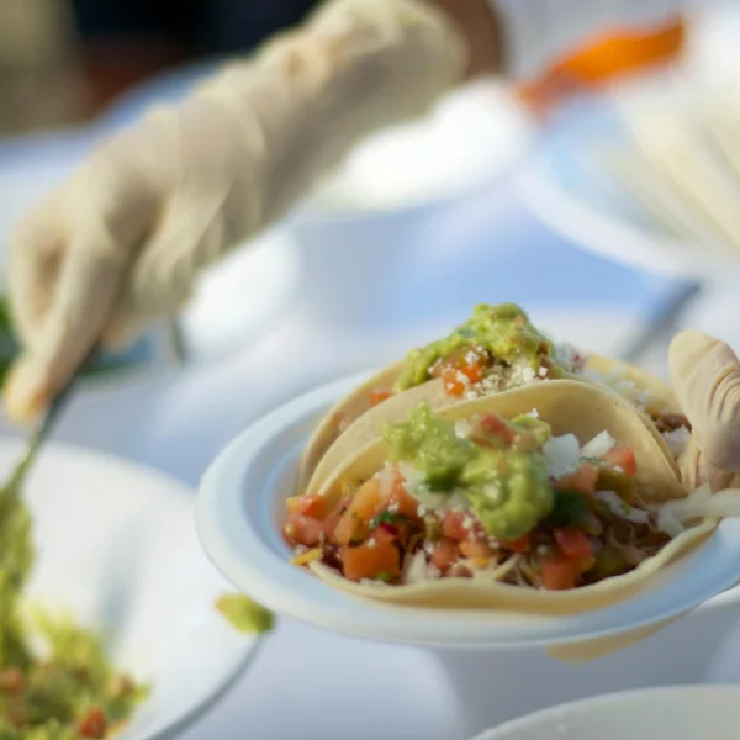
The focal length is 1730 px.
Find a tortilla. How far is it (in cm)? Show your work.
Position in the image: (561, 417)
Opposite edges: (317, 572), (665, 458)
Apparent span = sqrt((665 - 317)^2 + (572 - 458)^2) = 366 px
Actual span: about 11.8 cm
Distance from the camera = focal length * actual span / apparent span = 1730 * 11.8 / 366 = 55.8 cm
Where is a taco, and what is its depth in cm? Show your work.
Position in the image: (502, 506)
Opposite edges: (284, 528), (735, 498)
Apparent span = sqrt((735 - 284)^2 + (528 - 498)^2) = 452 px
Actual span: about 14.2 cm
Distance from the camera = focal length * actual span / apparent span = 1730 * 14.2 / 452 = 54.3 cm
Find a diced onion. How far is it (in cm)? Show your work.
Position in the image: (563, 455)
Opposite edges: (556, 477), (566, 434)
Apparent span = sqrt((566 - 556)^2 + (477 - 434)^2) = 44 px
Actual span: about 1.4 cm
Distance from the camera = focal length * actual span / apparent span = 1730 * 1.4 / 44 = 55.0 cm
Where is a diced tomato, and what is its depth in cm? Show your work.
Position in the image: (374, 507)
Opposite edges: (334, 533), (405, 489)
Apparent span = sqrt((405 - 334)^2 + (533 - 489)^2) = 84 px
Actual span: about 2.7 cm
Distance from the camera = focal length * actual span / apparent span = 1730 * 2.7 / 84 = 55.6 cm
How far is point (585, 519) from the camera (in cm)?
54.3
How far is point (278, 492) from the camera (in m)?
0.58
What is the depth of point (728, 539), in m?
0.53
